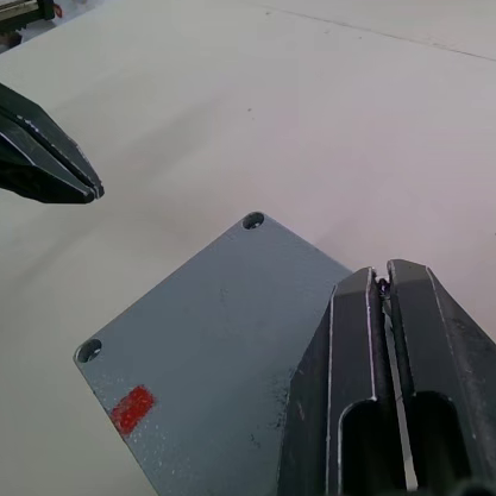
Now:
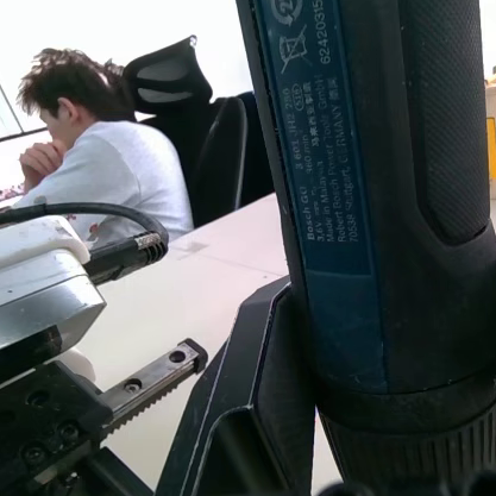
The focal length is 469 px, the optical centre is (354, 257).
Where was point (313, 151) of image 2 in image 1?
moved
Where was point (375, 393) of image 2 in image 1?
moved
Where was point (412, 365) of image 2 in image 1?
moved
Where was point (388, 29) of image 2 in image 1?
moved
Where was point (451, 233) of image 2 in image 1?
moved
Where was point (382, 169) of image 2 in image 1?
out of view
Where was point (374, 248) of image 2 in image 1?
out of view
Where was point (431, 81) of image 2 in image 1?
moved
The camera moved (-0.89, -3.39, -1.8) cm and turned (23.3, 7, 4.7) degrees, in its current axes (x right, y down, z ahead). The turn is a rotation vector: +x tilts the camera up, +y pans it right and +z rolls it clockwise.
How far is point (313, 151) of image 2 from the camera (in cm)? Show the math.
In image 1: it moved, so can't triangulate
Estimated depth ≈ 6.5 cm
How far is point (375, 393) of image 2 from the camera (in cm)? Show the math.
In image 1: it moved, so can't triangulate
Estimated depth ≈ 7.6 cm
